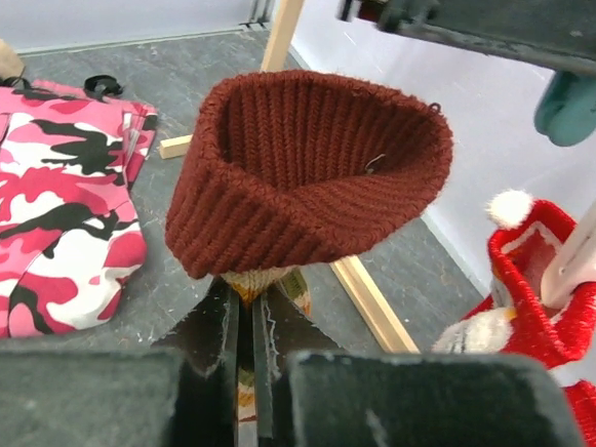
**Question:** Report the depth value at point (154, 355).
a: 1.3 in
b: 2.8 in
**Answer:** a: 1.3 in

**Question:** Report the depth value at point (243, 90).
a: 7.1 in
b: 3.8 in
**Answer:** b: 3.8 in

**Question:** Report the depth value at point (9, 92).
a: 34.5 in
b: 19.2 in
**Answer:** b: 19.2 in

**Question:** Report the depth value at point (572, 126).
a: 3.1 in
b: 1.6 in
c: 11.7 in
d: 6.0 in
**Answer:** d: 6.0 in

